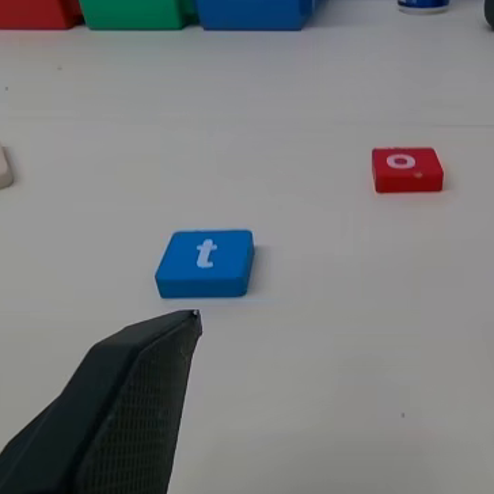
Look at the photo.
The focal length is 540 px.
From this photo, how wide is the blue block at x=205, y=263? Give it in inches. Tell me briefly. To grasp the blue block at x=205, y=263, the gripper must open about 1.2 inches.
